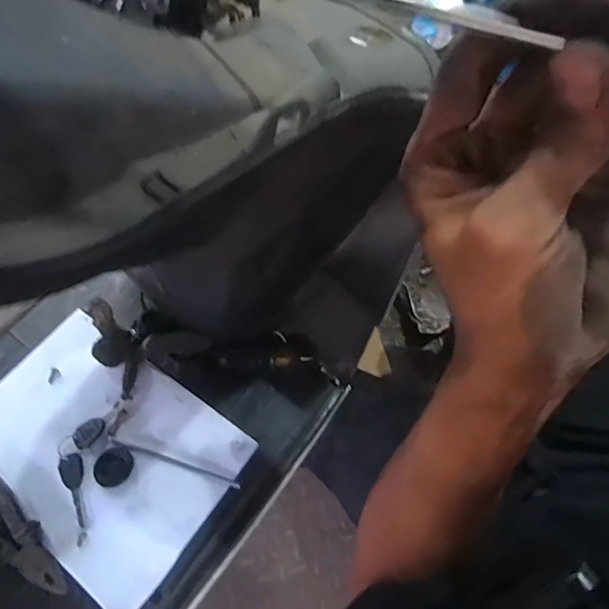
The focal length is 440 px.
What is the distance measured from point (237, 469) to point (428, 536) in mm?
261

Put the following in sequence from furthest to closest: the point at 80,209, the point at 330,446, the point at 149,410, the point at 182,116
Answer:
the point at 330,446
the point at 149,410
the point at 182,116
the point at 80,209

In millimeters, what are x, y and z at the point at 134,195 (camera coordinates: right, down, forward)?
(-59, -38, 155)

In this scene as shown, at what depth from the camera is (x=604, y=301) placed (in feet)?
0.536

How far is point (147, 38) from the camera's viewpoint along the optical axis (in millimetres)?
175

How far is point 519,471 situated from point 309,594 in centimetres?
50.1

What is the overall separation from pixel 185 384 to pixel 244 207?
0.303m

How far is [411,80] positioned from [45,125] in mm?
406

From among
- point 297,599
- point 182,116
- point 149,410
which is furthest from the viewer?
point 297,599

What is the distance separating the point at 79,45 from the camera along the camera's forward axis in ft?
0.491

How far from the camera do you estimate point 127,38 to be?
168mm

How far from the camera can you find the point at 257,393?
0.543m

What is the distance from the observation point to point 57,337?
56.6 cm

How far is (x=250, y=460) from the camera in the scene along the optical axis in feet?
1.633

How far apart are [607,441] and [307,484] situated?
1.702 feet

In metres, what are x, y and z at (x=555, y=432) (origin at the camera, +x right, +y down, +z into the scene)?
(0.283, 0.145, 0.501)

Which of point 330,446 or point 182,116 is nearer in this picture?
point 182,116

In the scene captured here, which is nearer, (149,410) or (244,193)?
(244,193)

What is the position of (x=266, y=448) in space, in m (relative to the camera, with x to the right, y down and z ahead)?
(-0.045, 0.167, 0.516)

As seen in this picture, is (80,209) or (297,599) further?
(297,599)

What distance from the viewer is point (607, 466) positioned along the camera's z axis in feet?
1.606

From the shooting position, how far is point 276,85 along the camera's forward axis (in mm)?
209

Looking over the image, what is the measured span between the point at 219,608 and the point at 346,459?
418 mm
